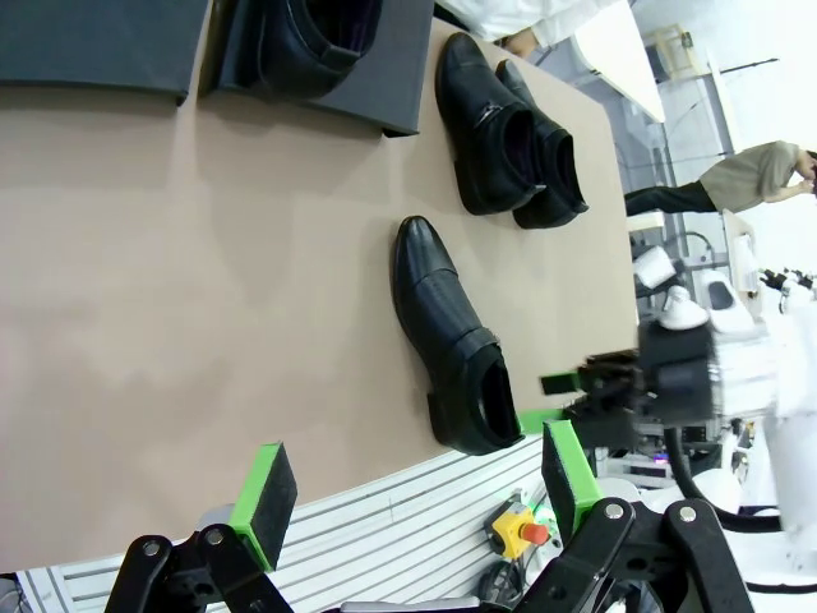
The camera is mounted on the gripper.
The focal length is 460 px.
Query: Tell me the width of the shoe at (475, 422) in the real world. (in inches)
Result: 3.1 inches
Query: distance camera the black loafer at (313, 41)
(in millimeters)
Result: 273 millimeters
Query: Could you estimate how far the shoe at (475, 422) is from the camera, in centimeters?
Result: 46.7 centimeters
